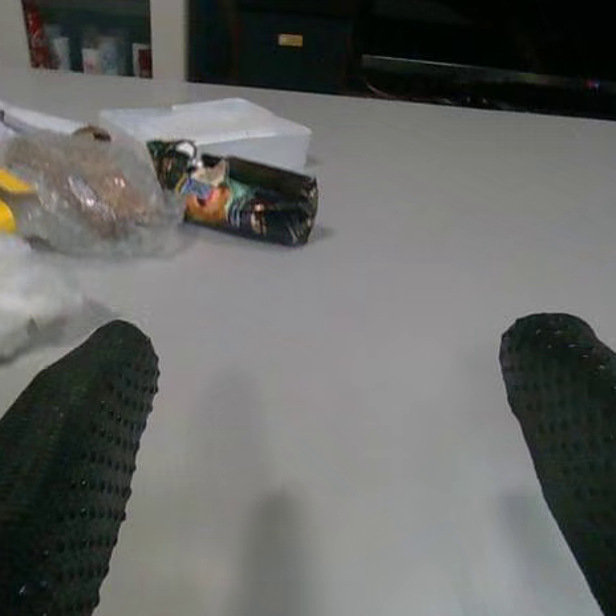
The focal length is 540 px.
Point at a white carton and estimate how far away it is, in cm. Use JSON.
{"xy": [235, 126], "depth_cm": 43.8}
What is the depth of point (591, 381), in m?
0.075
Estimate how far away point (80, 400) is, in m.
0.071
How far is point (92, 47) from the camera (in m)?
1.065
